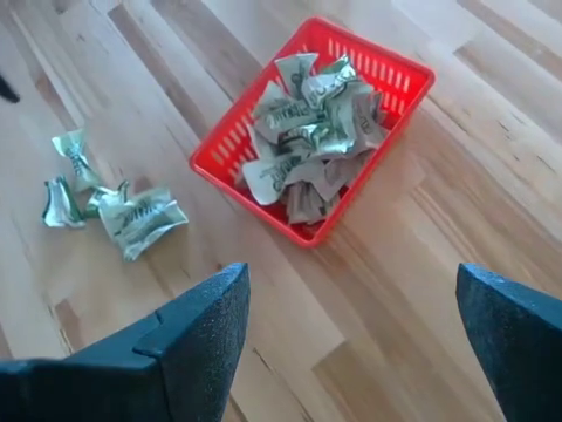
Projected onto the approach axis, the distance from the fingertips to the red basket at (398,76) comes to 8.2 inches.
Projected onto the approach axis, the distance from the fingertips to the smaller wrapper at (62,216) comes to 8.2 inches.
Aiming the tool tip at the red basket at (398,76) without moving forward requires 1.8 inches right and 2.0 inches up.
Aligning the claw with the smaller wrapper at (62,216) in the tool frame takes 9.3 inches left and 2.5 inches down.
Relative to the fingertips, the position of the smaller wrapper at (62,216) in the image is higher.
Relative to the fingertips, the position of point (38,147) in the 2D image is higher.
